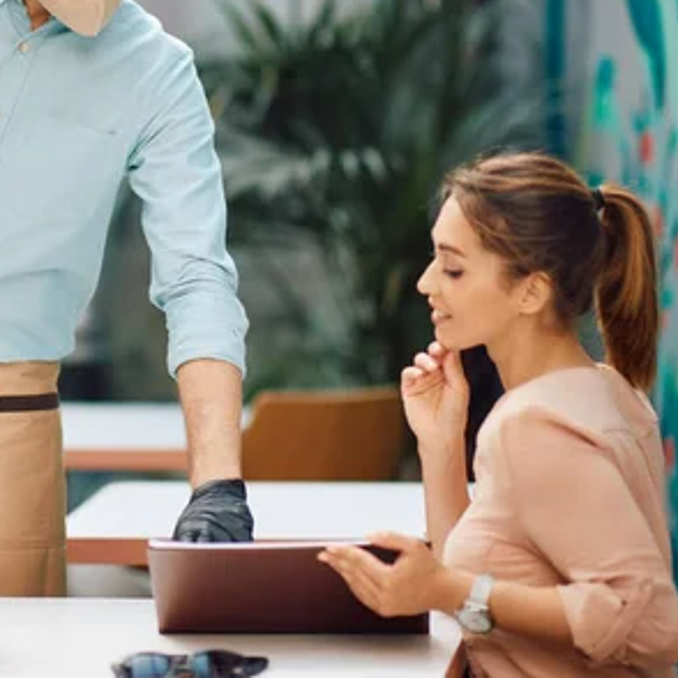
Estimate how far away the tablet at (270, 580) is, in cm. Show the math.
Edges: (156, 614), (427, 616)
Physical size ≈ 26.6 cm
Size in pixels = √((427 - 156)² + (616 - 614)²) = 271 px
Focal length ≈ 3150 px
Depth = focal length · physical size / size in pixels = 3150 · 26.6 / 271 = 309.2 cm
